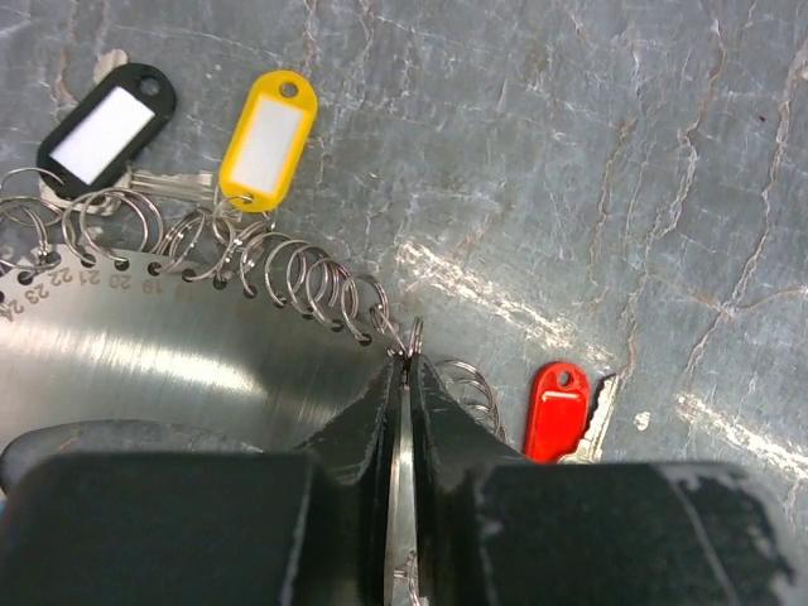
Prompt: Discarding the one that sits lower in the picture, which of the red-headed key at (559, 397) or the yellow-tagged key at (275, 120) is kept?
Options: the yellow-tagged key | the red-headed key
Response: the yellow-tagged key

Prompt: If a pointer landed on the yellow-tagged key at (275, 120) when it was meant for the red-headed key at (559, 397), which direction would correct it, left or right?
Options: right | left
Response: right

Prompt: If you edit the photo so the yellow-tagged key at (275, 120) and the red-headed key at (559, 397) trade places, would the yellow-tagged key at (275, 120) then be on the left or right of the red-headed key at (559, 397)?
Options: right | left
Response: right

